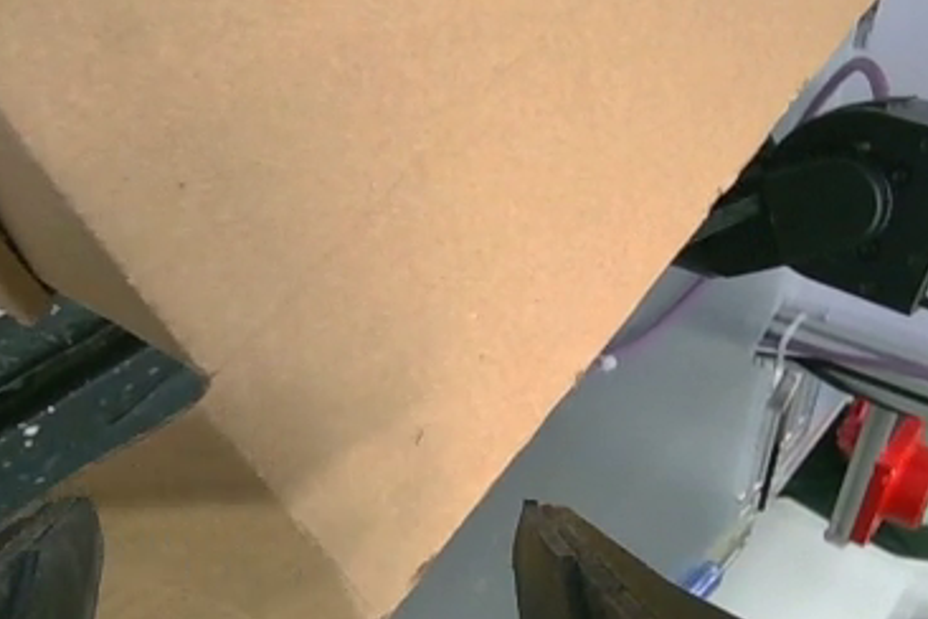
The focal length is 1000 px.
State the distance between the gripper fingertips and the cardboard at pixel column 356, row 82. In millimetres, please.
About 64 millimetres.
